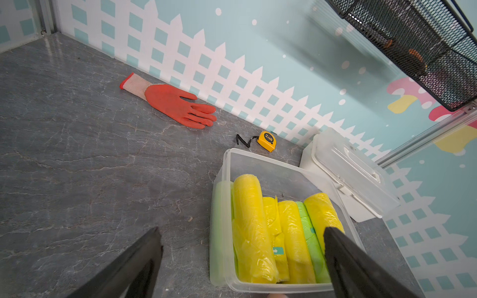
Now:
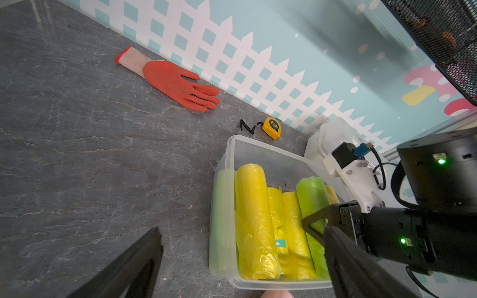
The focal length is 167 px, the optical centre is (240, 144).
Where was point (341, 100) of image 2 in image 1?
[331, 112]
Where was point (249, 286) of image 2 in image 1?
[248, 289]
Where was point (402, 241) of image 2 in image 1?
moved
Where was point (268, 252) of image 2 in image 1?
[264, 256]
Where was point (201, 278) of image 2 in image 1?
[202, 289]
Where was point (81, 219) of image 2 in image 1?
[88, 233]
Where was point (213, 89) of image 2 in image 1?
[209, 107]
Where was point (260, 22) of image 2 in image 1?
[250, 47]
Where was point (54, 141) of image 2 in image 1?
[64, 162]
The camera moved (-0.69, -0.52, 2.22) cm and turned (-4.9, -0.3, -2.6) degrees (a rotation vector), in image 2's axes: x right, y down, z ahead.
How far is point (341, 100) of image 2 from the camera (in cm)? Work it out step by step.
Match in image 1: (331, 112)
Lens distortion: small
Without the rotation = (331, 112) rotated by (4.9, 0.3, 2.6) degrees = (336, 101)
Parallax in x = 336 - 341 = -5 px, too small to triangulate
Estimated depth ~ 56.2 cm
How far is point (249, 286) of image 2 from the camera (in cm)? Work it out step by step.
Match in image 1: (248, 289)
Lens distortion: small, but non-square pixels can throw off triangulation
Estimated depth ~ 17.6 cm
